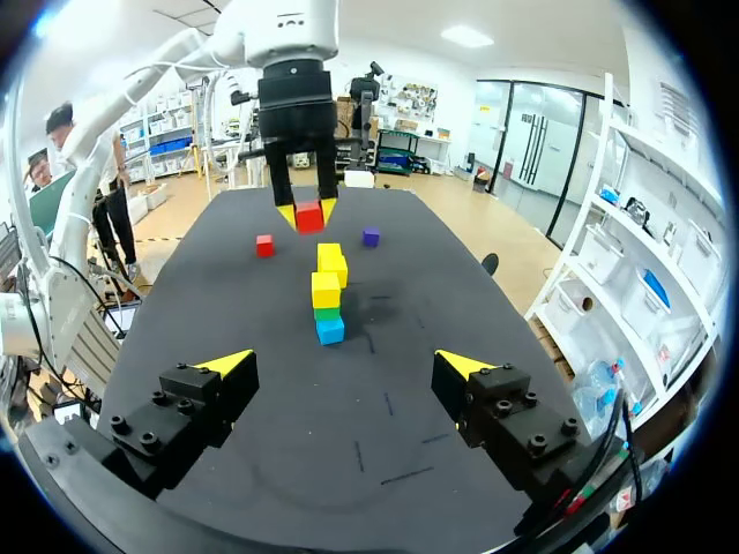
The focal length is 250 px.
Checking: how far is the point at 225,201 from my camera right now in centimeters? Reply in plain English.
Looks like 65.1 cm.
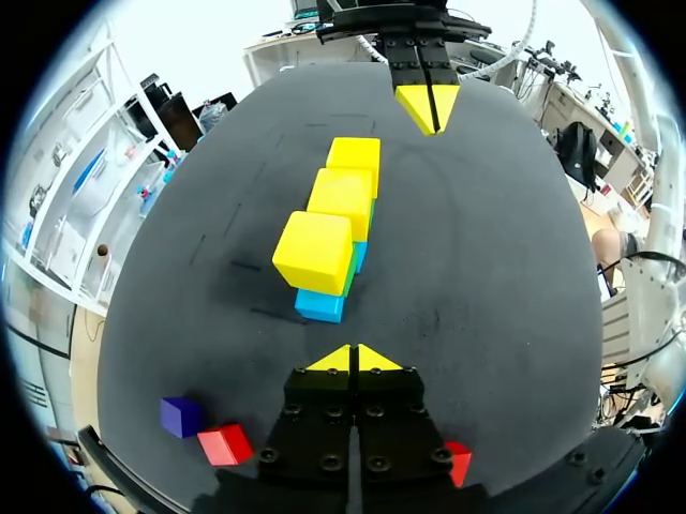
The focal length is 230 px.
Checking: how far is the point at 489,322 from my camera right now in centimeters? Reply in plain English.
Looks like 16.0 cm.
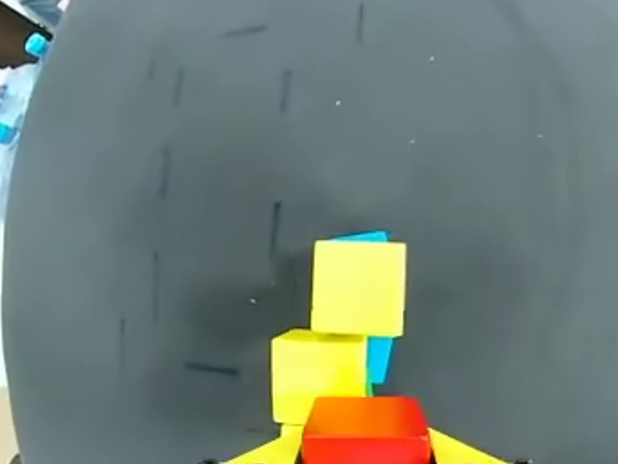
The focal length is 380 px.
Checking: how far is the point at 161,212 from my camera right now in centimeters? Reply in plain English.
Looks like 24.5 cm.
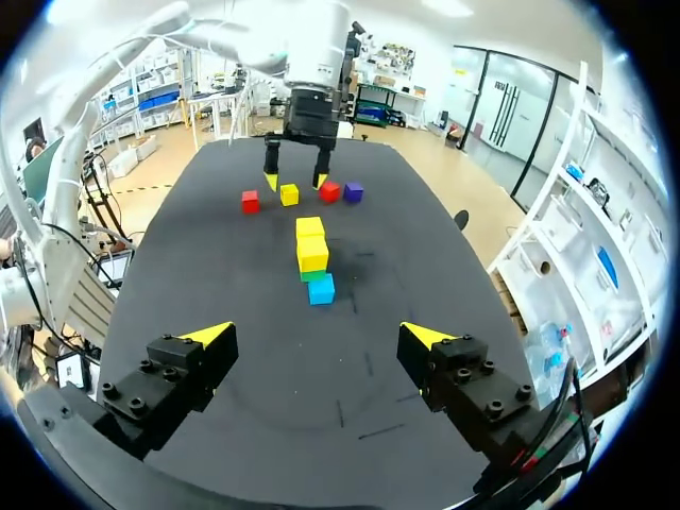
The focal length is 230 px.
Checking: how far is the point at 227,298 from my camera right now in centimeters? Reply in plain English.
Looks like 28.5 cm.
